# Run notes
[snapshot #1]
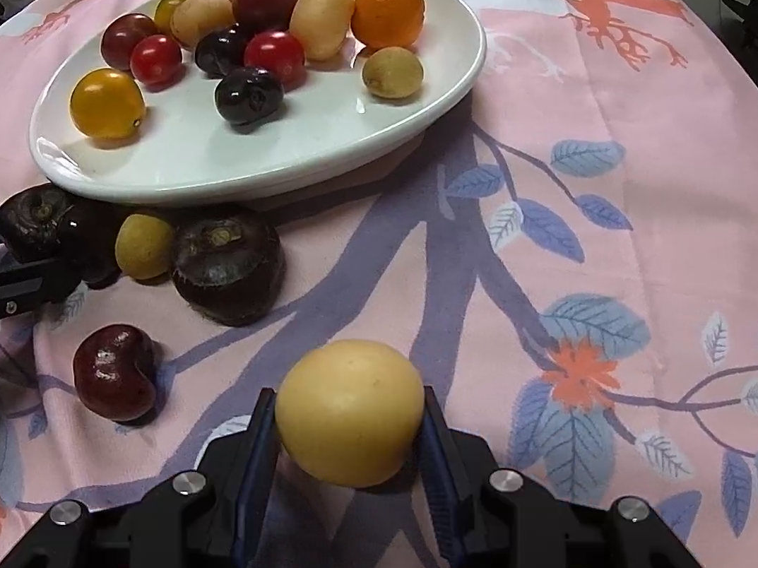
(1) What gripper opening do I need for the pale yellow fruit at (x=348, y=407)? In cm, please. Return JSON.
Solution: {"estimate_cm": 3.6}
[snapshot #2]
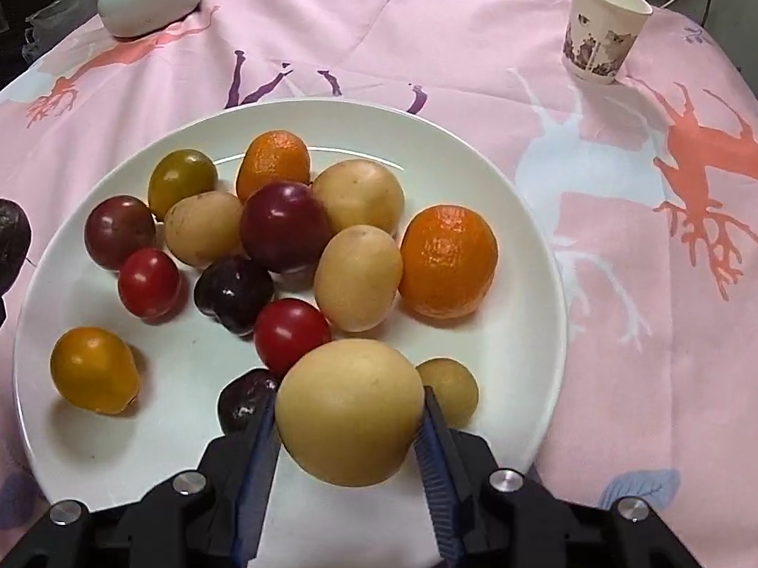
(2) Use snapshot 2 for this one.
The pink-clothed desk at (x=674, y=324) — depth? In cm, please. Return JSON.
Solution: {"estimate_cm": 18.0}
